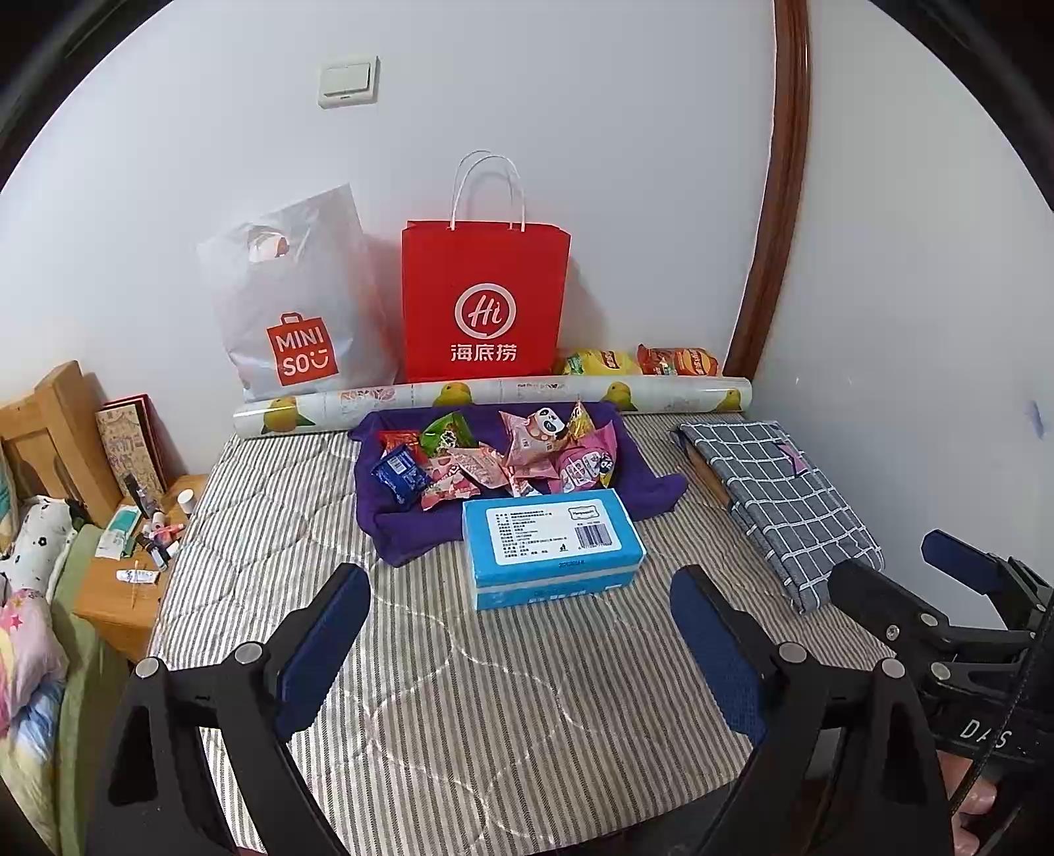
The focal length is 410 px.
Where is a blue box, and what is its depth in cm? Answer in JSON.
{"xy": [532, 548], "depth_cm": 34.5}
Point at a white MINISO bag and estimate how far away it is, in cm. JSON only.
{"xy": [290, 278], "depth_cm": 40.5}
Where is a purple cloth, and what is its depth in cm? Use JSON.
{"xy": [404, 536], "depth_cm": 38.4}
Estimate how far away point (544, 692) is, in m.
0.295
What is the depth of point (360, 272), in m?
0.466
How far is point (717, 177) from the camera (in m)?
0.566
